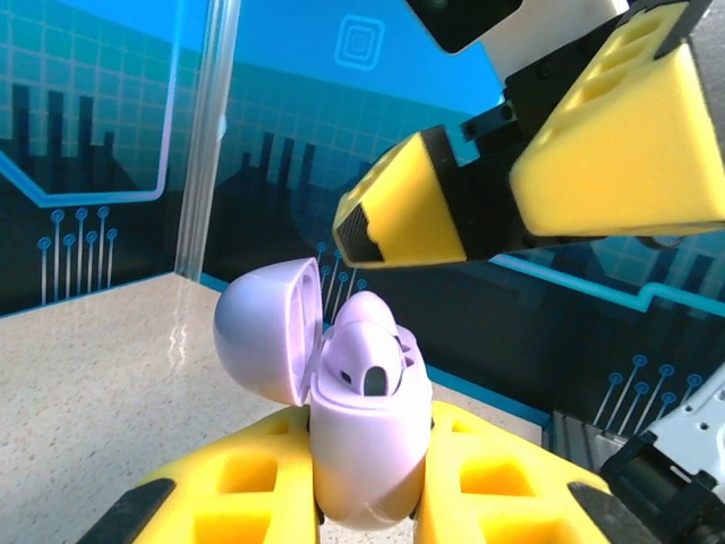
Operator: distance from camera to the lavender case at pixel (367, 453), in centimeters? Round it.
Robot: 6 cm
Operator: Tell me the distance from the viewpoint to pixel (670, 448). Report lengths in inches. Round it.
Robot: 14 in
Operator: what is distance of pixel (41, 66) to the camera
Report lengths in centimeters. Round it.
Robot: 55 cm
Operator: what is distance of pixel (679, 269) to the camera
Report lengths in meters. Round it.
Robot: 0.61 m
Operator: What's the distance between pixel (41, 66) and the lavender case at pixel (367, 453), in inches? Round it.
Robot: 27 in
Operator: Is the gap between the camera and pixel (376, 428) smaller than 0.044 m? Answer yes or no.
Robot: No
